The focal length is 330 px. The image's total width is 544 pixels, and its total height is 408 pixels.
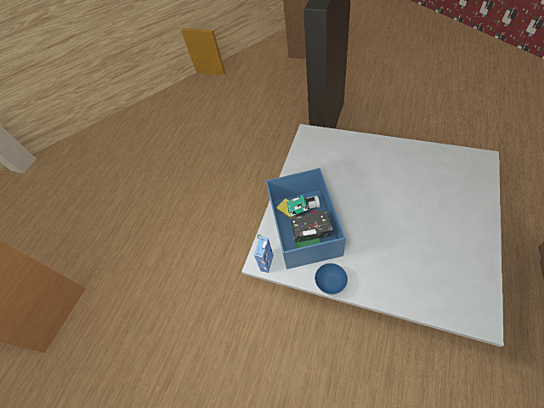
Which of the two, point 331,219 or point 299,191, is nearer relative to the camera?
point 331,219

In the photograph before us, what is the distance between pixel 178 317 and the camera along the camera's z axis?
6.684ft

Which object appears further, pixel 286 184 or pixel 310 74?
pixel 310 74

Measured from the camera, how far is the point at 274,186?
156.8 cm

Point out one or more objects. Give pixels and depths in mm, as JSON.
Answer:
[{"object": "bowl", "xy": [331, 279], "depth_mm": 1403}, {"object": "box", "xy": [263, 254], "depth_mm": 1328}]

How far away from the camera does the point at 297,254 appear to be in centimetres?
135.2

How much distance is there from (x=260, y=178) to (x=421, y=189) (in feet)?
4.142

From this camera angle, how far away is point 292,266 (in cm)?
144.2

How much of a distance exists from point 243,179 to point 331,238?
1219 mm

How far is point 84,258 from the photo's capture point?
2.359 metres

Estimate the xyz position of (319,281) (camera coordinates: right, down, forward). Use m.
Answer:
(0.199, 0.329, 1.391)

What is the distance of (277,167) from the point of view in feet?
8.511

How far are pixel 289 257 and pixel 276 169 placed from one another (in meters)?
1.314

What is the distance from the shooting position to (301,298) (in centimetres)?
200.2

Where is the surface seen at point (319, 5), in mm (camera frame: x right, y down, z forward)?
(236, -992, 1644)

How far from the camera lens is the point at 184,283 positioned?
215.6 centimetres

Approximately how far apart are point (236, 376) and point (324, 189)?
1143 millimetres

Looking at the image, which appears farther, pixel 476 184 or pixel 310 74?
pixel 310 74
